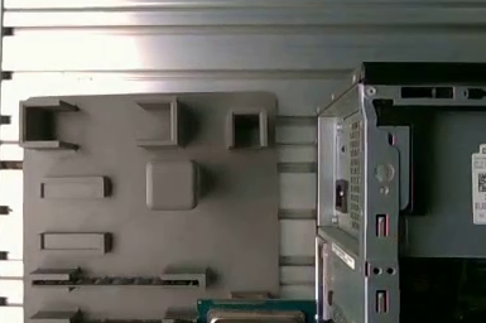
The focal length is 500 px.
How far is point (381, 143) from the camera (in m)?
0.252
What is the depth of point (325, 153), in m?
0.414
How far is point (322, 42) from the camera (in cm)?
43.1
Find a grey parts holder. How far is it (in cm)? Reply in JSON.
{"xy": [176, 177], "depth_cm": 28.4}
